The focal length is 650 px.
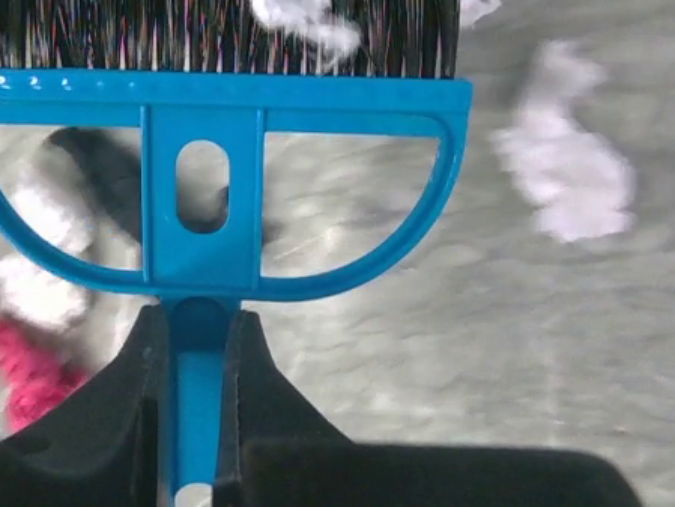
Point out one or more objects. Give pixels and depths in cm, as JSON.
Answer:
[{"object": "blue brush", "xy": [206, 166], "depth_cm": 23.2}]

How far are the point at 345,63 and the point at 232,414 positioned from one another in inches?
2.92

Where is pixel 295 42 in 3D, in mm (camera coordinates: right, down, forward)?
(-9, -41, 127)

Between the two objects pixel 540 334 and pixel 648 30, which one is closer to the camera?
pixel 648 30

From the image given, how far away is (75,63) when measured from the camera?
0.126 m

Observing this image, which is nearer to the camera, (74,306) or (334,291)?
(334,291)

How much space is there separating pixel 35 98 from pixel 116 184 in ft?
0.351

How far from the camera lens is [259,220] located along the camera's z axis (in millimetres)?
140

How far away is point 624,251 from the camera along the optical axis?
210 mm

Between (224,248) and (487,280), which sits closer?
(224,248)

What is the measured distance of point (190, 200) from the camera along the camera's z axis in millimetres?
238

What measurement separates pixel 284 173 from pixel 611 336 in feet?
0.379

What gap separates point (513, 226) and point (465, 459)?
18.7 centimetres

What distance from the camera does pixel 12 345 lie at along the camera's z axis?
0.262 m

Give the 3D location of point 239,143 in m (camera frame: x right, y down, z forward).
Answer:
(-0.021, -0.023, 0.134)

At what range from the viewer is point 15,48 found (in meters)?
0.124

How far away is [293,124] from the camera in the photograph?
13.4 centimetres

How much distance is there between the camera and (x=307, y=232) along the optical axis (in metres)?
0.231
